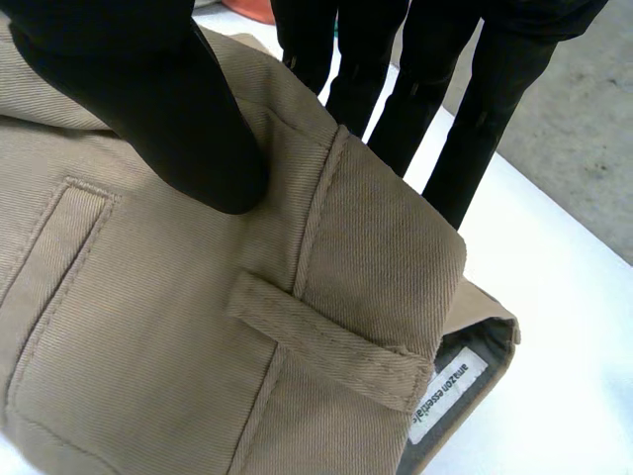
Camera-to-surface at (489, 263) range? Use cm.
Close to 38.3 cm.
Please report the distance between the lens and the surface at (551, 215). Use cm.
It's about 54.6 cm away.
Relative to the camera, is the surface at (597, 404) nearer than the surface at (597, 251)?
Yes
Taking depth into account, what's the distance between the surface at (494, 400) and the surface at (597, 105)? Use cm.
Just about 48.6 cm.
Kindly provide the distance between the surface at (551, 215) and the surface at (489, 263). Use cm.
I'd say 23.7 cm.
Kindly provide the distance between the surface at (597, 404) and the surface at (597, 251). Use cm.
It comes to 29.6 cm.
